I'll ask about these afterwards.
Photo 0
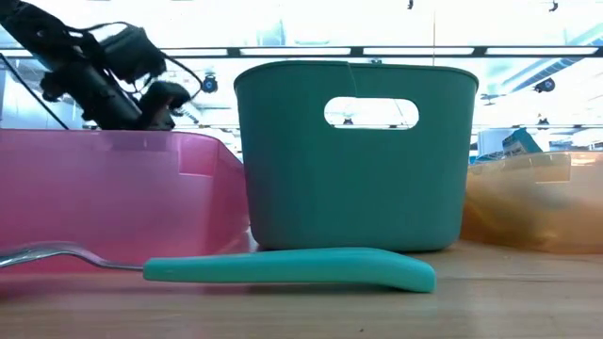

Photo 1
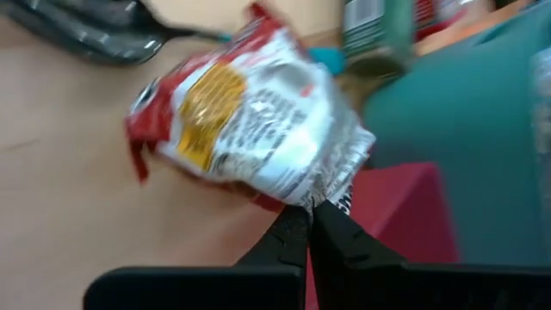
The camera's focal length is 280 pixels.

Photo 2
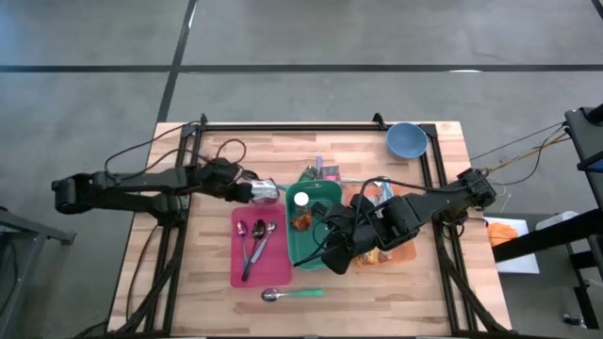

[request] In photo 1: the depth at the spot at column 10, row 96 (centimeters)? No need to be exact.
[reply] 10 cm from the camera.
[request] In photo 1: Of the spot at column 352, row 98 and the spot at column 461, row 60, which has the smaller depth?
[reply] I'd say the spot at column 461, row 60.
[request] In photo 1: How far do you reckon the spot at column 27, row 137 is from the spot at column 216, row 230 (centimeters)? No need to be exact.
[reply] 9 cm or so.
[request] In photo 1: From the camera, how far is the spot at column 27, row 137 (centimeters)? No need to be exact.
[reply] About 11 cm from the camera.
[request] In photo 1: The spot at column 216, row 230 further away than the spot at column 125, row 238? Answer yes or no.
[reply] Yes
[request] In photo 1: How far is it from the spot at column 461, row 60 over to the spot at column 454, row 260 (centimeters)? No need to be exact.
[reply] Approximately 14 cm.
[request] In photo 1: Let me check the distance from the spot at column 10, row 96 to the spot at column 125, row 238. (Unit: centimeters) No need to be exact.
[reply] About 7 cm apart.
